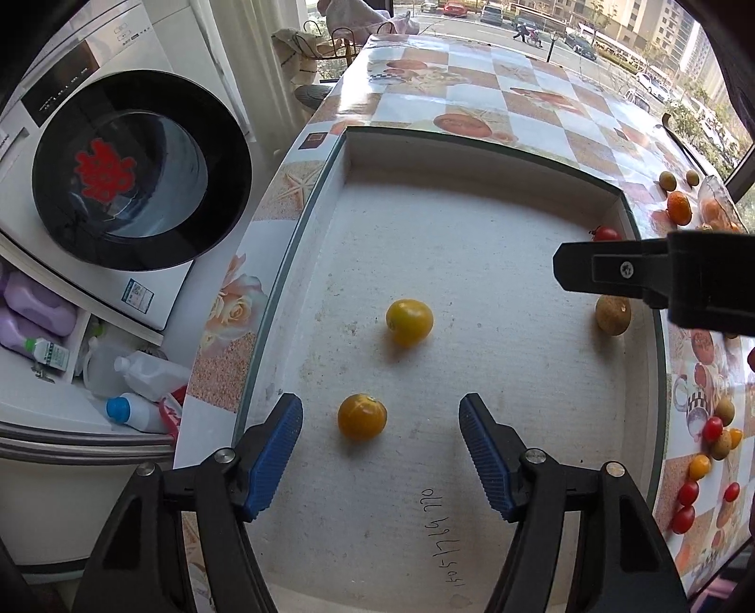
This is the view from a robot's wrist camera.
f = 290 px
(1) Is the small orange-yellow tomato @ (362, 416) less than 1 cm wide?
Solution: Nope.
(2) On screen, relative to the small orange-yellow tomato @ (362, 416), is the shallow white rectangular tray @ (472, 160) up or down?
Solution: Up.
